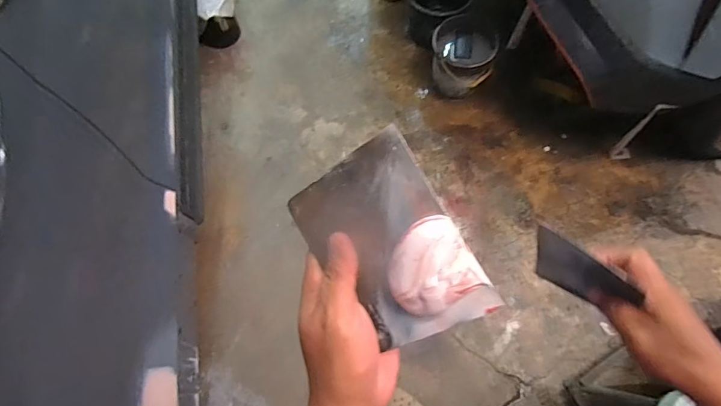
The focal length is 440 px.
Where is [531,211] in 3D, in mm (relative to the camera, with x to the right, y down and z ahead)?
(622, 30, 1607)

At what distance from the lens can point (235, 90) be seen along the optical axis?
1.847 meters

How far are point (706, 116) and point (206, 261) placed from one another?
1.784 metres

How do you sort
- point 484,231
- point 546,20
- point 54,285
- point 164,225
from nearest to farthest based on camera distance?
1. point 54,285
2. point 164,225
3. point 546,20
4. point 484,231

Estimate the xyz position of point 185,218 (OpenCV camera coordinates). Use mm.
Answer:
(-472, 41, 1191)

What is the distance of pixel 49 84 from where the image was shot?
90.9 cm

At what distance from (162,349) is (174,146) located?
1.629 ft

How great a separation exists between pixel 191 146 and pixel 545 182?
1233 millimetres

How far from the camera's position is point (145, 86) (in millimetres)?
1068

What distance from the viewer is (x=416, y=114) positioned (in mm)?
1790

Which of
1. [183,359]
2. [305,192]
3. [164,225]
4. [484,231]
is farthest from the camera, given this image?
[484,231]

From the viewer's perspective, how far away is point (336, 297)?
29.3 centimetres

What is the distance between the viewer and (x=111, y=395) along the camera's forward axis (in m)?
0.776

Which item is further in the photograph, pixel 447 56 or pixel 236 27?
pixel 236 27

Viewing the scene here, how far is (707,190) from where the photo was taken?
1.609 meters

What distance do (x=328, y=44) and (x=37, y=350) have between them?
1.597 metres

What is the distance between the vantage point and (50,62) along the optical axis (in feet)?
2.999

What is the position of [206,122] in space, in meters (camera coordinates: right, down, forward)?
(-0.626, -0.326, 1.787)

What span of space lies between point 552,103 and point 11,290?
167.4cm

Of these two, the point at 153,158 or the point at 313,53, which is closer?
the point at 153,158

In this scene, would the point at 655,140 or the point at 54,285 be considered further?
the point at 655,140

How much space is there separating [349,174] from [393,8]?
1.923 m

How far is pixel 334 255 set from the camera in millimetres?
306
